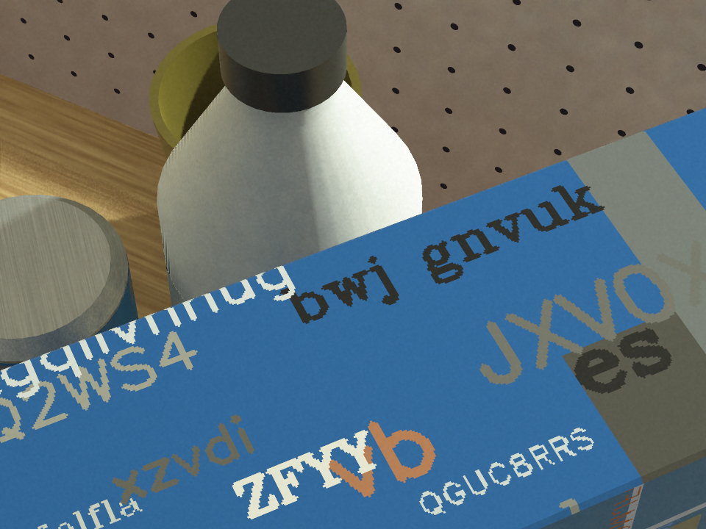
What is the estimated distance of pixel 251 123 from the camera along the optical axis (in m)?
0.398

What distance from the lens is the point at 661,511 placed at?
0.253 m

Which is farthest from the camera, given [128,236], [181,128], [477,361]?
[128,236]

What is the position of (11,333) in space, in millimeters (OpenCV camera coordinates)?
(-84, 17, 414)

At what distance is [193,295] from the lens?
0.431 meters

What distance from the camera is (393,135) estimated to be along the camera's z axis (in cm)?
43.3

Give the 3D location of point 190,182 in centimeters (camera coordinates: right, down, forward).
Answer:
(-4.0, -2.0, 41.7)

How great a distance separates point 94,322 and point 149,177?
0.205 meters

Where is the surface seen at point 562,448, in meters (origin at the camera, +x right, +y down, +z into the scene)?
(0.030, 0.027, 0.244)

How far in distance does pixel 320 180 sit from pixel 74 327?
0.236 feet

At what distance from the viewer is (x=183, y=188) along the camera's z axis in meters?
0.420

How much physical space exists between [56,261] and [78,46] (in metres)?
0.471

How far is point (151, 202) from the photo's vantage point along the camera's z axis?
0.611 m

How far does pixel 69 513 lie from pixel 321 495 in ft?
0.117

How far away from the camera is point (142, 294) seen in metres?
0.586

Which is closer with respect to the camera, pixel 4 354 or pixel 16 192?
pixel 4 354

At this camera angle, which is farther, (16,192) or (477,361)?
(16,192)

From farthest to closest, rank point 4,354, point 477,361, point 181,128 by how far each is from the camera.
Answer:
point 181,128 > point 4,354 > point 477,361

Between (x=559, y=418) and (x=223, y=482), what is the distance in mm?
50

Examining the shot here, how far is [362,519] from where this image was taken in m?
0.237

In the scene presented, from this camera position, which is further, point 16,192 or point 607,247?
point 16,192

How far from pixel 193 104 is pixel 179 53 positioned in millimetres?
24

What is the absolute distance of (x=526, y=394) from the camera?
0.250 meters
